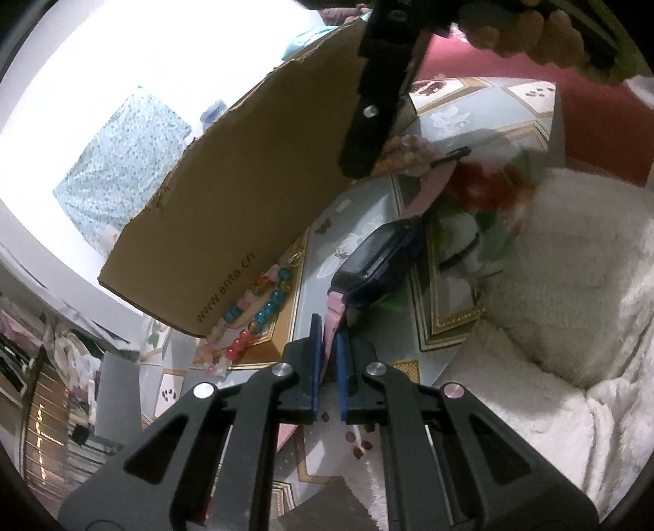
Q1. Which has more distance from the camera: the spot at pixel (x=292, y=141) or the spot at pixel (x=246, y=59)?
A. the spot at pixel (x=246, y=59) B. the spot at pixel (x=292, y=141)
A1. A

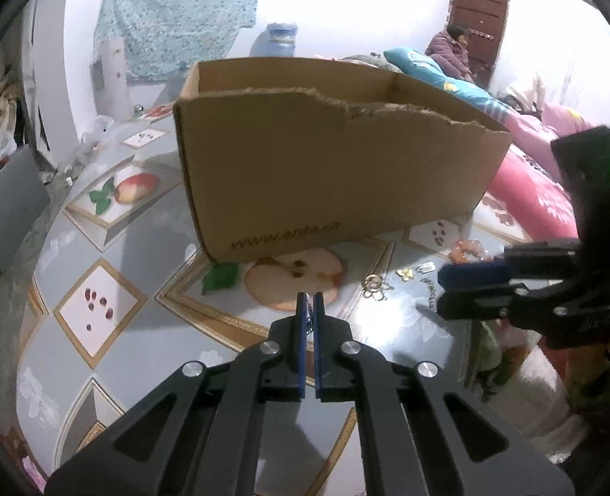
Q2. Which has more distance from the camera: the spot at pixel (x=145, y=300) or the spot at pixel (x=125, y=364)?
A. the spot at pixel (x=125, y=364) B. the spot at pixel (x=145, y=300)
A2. B

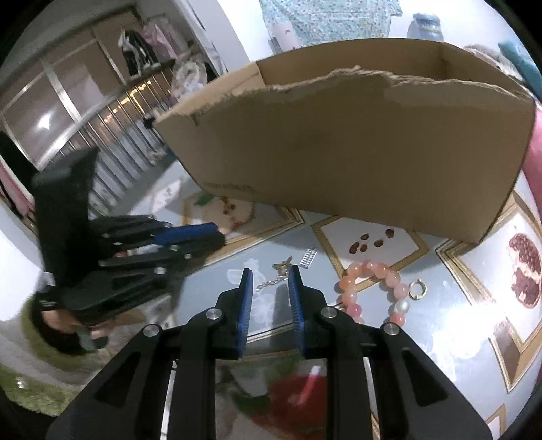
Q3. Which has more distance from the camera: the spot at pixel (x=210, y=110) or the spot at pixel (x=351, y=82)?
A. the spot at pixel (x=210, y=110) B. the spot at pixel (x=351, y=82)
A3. A

